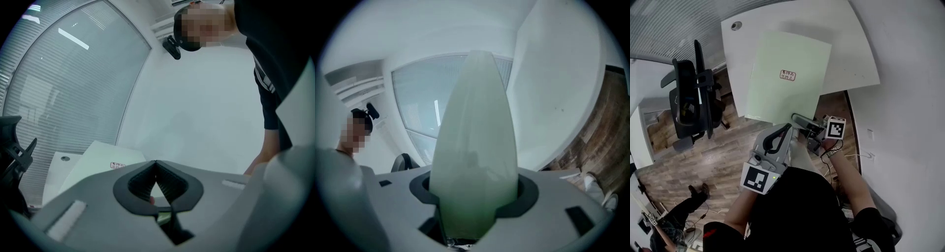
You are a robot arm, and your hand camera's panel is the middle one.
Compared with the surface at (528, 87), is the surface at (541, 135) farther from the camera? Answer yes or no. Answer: no
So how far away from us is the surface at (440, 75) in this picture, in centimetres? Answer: 62.8 centimetres
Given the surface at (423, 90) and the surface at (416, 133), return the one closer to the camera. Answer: the surface at (423, 90)
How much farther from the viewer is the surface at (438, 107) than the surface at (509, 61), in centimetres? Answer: 35.0 centimetres
